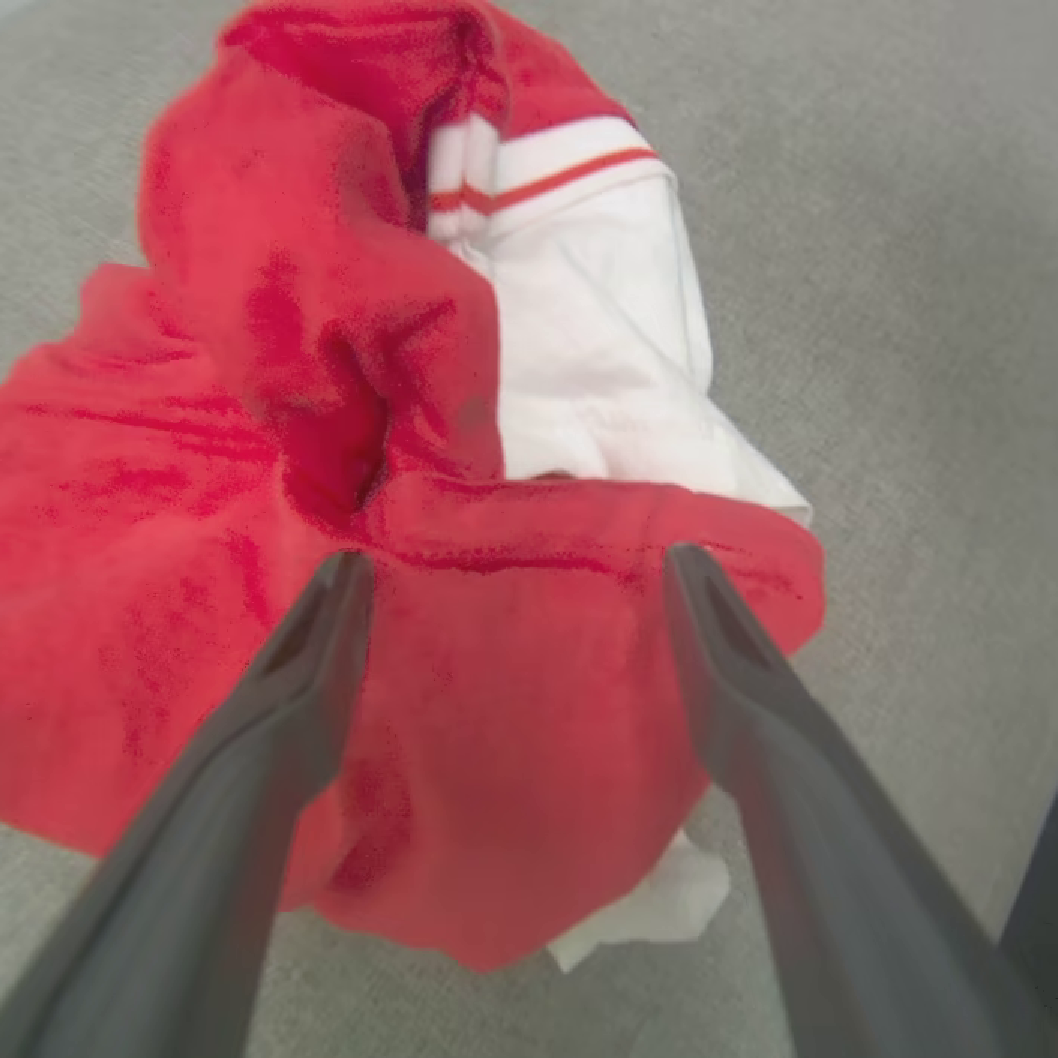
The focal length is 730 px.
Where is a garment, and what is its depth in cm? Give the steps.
Pixel: (195, 495)
Endpoints: (43, 345), (824, 611)
Apparent span = √((824 − 43)² + (611 − 345)²) = 825 px
Physical span ≈ 16.7 cm
Distance from the camera = focal length × physical span / apparent span = 730 × 16.7 / 825 = 14.8 cm
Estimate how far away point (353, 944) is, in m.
0.150
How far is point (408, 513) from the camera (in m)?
0.116
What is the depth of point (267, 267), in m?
0.097
